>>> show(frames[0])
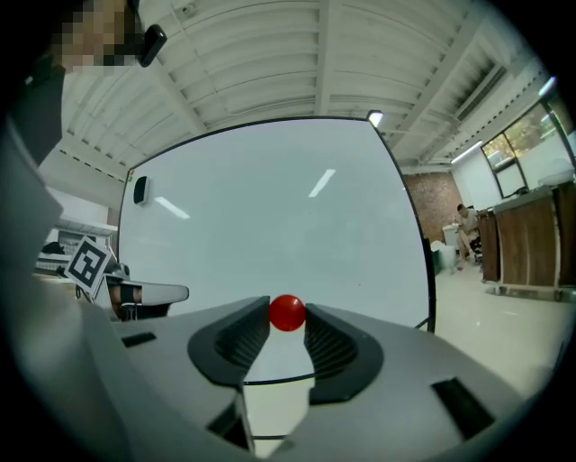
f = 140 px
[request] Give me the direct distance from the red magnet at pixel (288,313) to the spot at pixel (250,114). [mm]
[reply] 2067 mm.
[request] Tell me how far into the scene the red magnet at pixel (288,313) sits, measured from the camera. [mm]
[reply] 99 mm.
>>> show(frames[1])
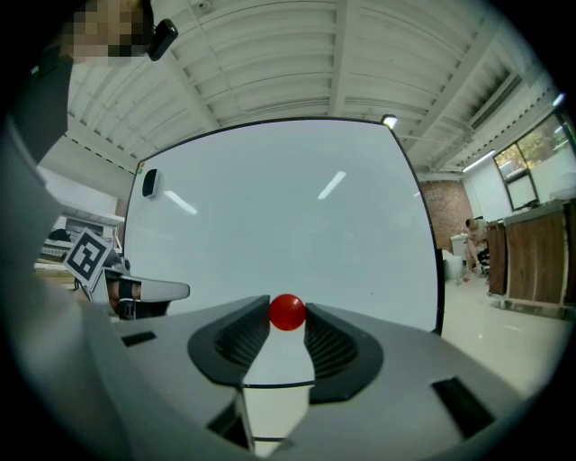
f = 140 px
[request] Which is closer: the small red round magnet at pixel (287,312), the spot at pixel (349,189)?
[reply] The small red round magnet at pixel (287,312).
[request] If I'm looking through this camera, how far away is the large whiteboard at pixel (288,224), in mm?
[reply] 365 mm.
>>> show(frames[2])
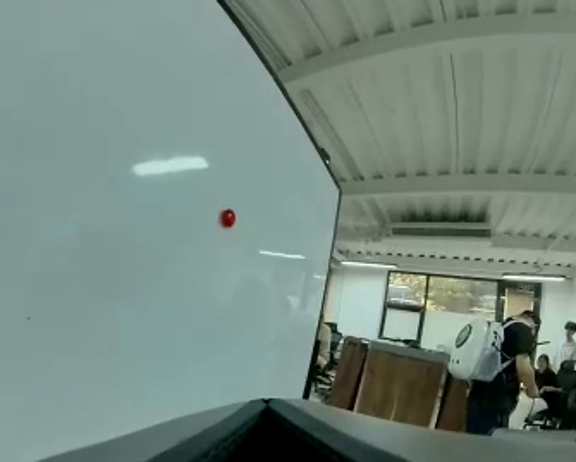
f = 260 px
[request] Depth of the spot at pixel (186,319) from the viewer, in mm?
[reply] 356 mm.
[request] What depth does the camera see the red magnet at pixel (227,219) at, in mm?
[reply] 444 mm.
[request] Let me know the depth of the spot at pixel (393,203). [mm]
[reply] 3525 mm.
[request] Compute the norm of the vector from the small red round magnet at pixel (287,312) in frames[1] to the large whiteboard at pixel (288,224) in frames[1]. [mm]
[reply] 277 mm.
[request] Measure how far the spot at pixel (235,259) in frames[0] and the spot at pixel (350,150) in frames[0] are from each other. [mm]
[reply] 542 mm.
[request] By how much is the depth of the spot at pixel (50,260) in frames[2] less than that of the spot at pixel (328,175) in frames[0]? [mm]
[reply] 221 mm.
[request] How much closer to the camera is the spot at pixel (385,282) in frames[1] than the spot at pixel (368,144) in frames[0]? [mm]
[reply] 128 mm.
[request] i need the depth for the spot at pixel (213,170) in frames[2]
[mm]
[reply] 412 mm.
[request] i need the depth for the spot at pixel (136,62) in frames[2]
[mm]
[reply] 278 mm.
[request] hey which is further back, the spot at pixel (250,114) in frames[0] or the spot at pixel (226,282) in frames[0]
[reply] The spot at pixel (250,114) in frames[0].
